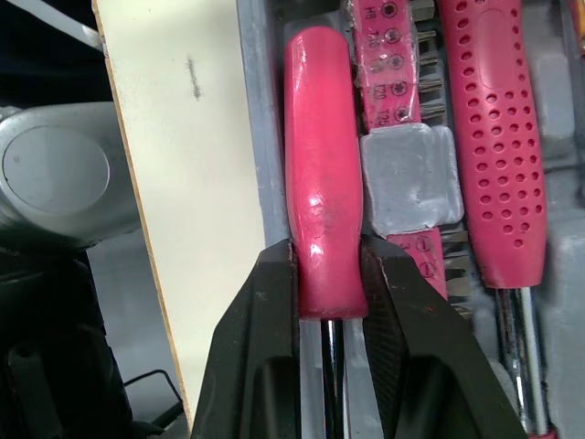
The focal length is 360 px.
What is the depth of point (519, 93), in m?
0.10
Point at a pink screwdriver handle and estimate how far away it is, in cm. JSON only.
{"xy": [321, 191], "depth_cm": 9.0}
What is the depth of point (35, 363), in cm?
18.4
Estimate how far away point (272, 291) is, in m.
0.07
